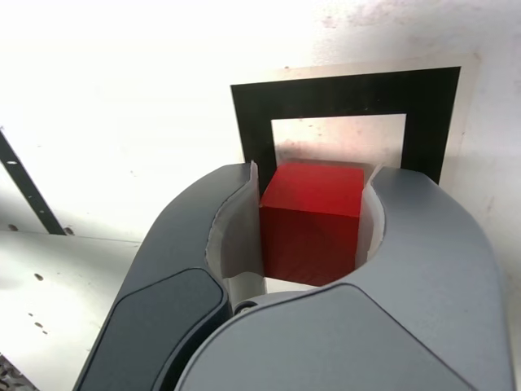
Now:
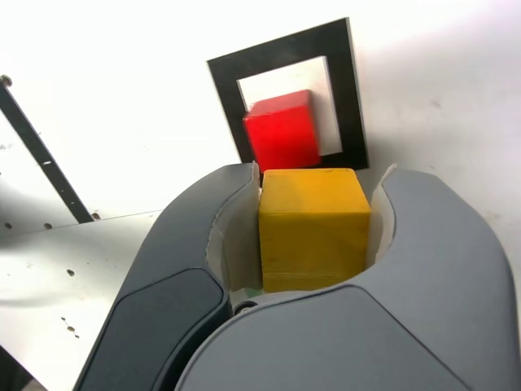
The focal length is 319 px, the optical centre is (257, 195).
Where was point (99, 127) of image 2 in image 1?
[77, 137]
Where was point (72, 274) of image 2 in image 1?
[41, 278]
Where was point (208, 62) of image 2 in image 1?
[233, 87]
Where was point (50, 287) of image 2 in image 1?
[17, 284]
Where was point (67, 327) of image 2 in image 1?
[35, 323]
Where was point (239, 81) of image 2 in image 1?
[273, 122]
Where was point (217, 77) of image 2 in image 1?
[241, 109]
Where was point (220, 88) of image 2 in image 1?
[243, 124]
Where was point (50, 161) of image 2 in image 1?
[16, 162]
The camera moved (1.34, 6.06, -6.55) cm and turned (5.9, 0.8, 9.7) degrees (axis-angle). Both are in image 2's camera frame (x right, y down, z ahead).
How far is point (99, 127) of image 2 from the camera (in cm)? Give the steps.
In image 1: (77, 137)
Lens distortion: small
With the camera's turn undone = (77, 137) rotated by (-5.9, -0.8, -9.7) degrees = (68, 201)
Parallax in y = 201 - 127 = 74 px
Pixels from centre = 201 - 195 = 6 px
Depth = (focal length * move down - pixels from centre * move ahead) / parallax = (319 * 6.06 - 6 * (-6.55)) / 74 = (1933.14 - (-39.3)) / 74 = 1972.44 / 74 = 26.7 cm
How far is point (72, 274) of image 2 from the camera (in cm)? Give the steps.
In image 1: (41, 278)
Lens distortion: small
With the camera's turn undone = (41, 278) rotated by (-5.9, -0.8, -9.7) degrees = (47, 353)
Parallax in y = 353 - 274 = 79 px
Pixels from centre = 353 - 195 = 158 px
Depth = (focal length * move down - pixels from centre * move ahead) / parallax = (319 * 6.06 - 158 * (-6.55)) / 79 = (1933.14 - (-1034.9)) / 79 = 2968.04 / 79 = 37.6 cm
